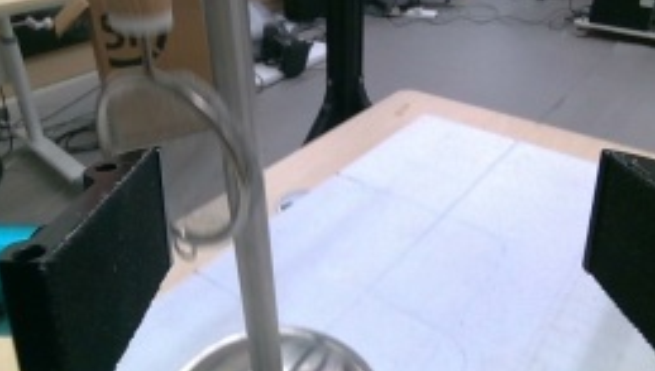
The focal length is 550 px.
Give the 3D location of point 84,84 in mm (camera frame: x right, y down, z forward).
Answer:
(-1123, -470, 2503)

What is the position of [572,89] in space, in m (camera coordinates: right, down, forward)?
(1.107, -0.436, 2.454)

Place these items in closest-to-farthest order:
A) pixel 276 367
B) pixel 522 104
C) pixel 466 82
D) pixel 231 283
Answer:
pixel 276 367 < pixel 231 283 < pixel 522 104 < pixel 466 82

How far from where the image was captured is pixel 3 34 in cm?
167.6

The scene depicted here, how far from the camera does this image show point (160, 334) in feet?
1.381

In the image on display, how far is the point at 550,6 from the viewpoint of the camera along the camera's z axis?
359.0cm

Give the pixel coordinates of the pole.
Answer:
[236, 137]

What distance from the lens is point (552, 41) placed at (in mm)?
3008

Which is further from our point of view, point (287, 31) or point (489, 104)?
point (287, 31)

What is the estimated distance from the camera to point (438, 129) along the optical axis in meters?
0.703

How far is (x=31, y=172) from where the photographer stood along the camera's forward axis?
183.3 centimetres

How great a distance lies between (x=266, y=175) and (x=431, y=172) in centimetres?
18.4

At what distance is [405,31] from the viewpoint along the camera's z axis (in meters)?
3.172

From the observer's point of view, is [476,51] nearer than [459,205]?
No

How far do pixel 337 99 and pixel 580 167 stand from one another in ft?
3.339

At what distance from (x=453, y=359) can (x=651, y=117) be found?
2.213m

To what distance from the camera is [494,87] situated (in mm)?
2483

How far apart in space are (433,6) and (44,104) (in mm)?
2445
